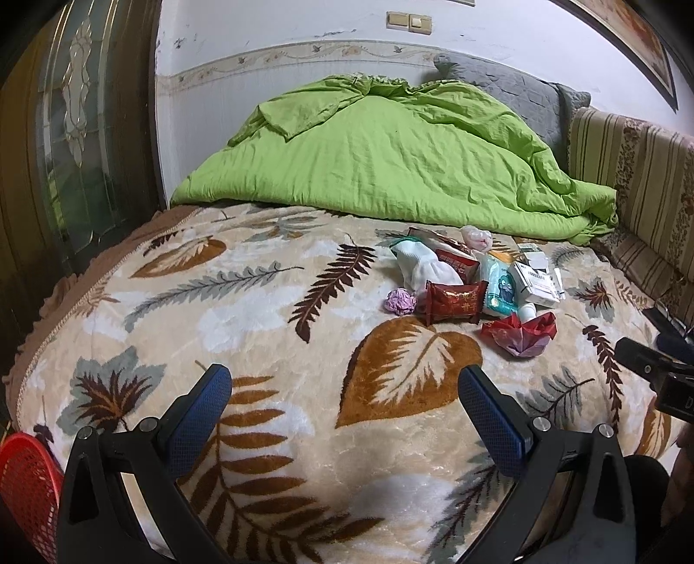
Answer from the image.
Query: Depth to the purple paper ball, please. (in cm)
Result: 28.9
Query: Where in the image can you see the rumpled lime-green quilt?
Result: x=390, y=160
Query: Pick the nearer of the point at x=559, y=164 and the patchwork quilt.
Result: patchwork quilt not found
Query: At what distance from the camera does the point at x=479, y=329 appear, in cm?
Result: 27.0
Query: Locate a dark red foil sachet and estimate the distance from the camera (cm).
Result: x=453, y=301, 26.6 centimetres
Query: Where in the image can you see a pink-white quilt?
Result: not visible
